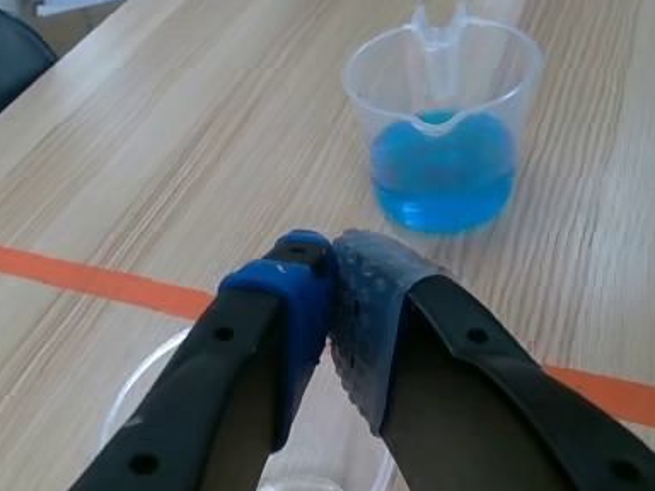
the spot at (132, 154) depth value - 480 mm.
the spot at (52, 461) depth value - 302 mm.
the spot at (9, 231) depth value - 437 mm.
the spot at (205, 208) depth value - 422 mm.
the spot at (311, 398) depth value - 305 mm.
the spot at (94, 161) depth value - 483 mm.
